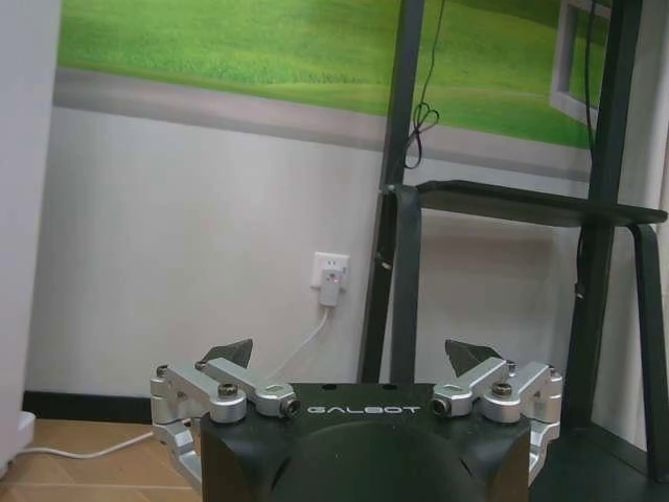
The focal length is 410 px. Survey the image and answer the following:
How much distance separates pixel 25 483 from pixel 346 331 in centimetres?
66.1

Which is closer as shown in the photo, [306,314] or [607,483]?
[607,483]

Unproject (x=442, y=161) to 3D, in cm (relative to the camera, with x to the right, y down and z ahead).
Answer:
(27.7, -23.1, 100.2)

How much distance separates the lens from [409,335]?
0.694 metres

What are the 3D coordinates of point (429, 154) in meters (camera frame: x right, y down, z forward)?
(0.242, -0.247, 0.994)

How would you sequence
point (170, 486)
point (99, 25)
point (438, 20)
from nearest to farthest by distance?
point (170, 486) → point (99, 25) → point (438, 20)

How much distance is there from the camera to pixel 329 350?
985 millimetres

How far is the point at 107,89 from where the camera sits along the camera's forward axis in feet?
2.907

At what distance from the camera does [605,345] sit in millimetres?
999

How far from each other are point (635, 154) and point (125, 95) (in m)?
1.201

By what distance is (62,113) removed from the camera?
876mm

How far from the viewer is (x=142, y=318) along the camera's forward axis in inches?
36.30

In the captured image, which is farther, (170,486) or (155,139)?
(155,139)

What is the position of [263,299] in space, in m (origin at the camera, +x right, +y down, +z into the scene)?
(-0.153, 0.103, 0.957)

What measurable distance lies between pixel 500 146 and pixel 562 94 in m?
0.221

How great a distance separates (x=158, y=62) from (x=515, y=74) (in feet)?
2.803

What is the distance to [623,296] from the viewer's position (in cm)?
97.4

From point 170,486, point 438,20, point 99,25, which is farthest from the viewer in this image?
point 438,20

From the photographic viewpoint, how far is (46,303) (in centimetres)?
89.3

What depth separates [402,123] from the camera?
0.837 m

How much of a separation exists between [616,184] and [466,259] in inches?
14.76

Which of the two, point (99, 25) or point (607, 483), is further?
point (99, 25)

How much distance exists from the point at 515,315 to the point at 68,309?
1069 millimetres
